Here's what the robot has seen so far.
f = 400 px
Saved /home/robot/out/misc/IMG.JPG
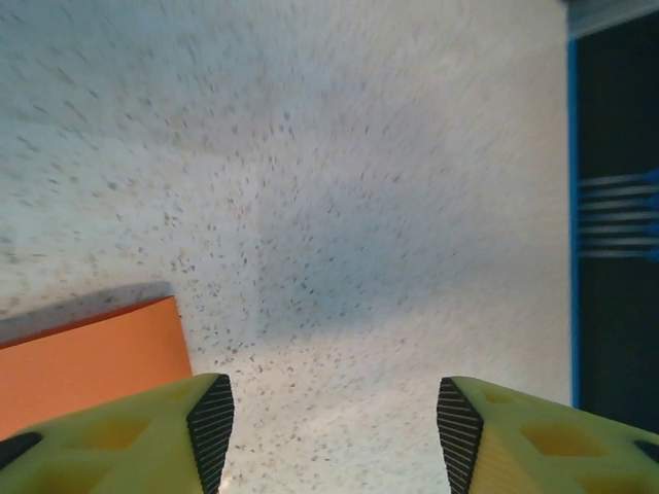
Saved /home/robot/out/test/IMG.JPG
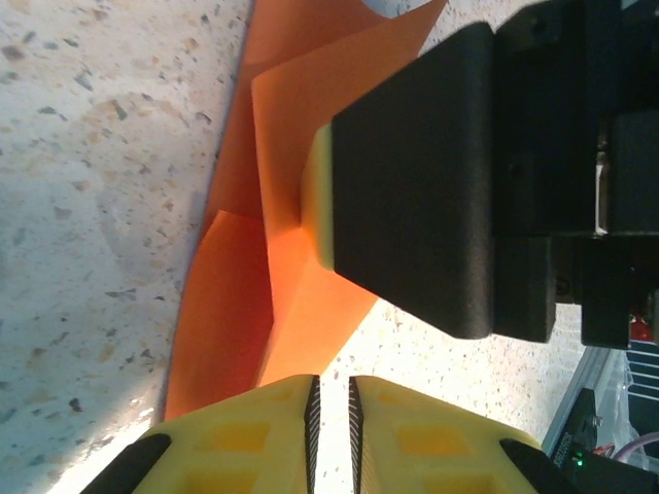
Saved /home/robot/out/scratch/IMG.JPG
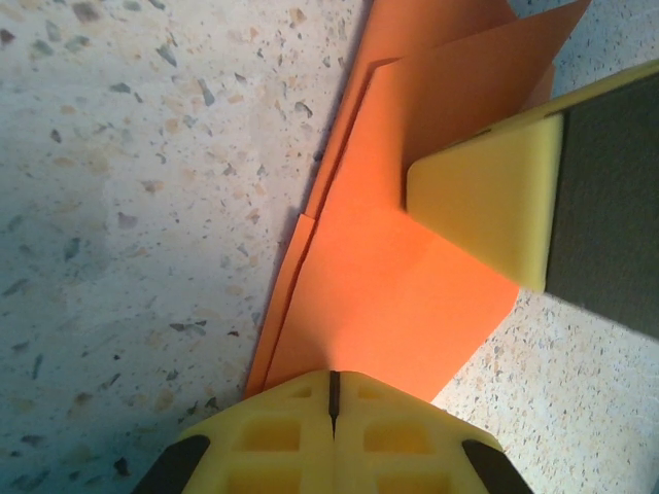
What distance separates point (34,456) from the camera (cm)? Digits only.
6.2
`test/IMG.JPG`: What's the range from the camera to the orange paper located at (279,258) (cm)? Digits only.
12.7
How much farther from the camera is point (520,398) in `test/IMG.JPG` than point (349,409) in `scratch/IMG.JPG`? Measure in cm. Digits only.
21.7
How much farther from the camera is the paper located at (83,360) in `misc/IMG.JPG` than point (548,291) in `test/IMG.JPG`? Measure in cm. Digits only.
9.9
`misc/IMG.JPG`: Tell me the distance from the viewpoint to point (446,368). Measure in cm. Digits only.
36.2
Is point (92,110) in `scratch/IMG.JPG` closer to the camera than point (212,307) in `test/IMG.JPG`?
yes
